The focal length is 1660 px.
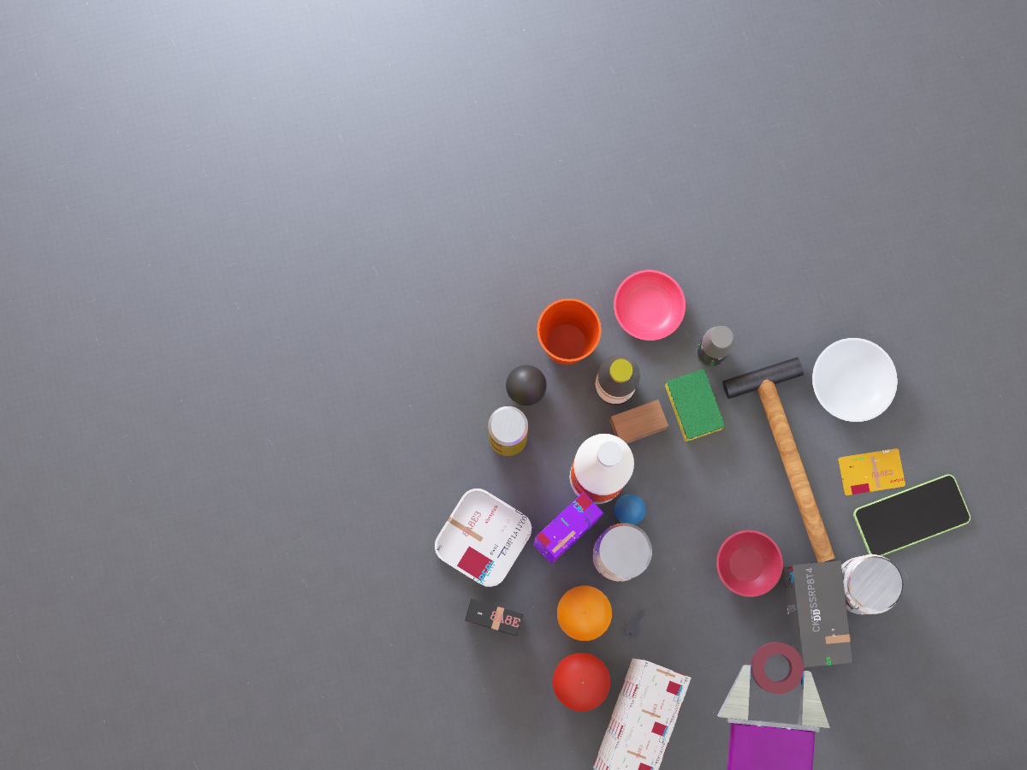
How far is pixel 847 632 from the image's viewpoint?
86.74 inches

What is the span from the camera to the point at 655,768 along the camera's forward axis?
6.675 feet

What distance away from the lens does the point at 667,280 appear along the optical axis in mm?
2336

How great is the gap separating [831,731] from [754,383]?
1.600 feet

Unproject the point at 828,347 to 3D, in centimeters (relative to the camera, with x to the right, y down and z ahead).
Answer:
(44.0, -5.2, 231.0)

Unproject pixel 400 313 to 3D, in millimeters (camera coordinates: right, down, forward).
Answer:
(-161, -101, 2347)

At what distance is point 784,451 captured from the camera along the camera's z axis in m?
2.296

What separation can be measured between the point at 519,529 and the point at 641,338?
0.316 meters

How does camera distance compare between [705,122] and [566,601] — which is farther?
[705,122]

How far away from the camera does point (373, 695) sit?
7.436 ft

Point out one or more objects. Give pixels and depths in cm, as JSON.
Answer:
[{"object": "hammer", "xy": [786, 443], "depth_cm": 229.5}, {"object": "tray", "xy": [483, 537], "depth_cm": 229.7}]

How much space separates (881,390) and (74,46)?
1.258m

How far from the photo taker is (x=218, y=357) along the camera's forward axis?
2.337 metres

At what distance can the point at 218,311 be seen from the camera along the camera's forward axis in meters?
2.347

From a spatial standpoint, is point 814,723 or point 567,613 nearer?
point 814,723

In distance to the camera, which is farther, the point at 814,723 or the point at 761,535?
the point at 761,535

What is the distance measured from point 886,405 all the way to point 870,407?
0.081 ft

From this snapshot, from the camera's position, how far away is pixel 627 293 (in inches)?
92.29
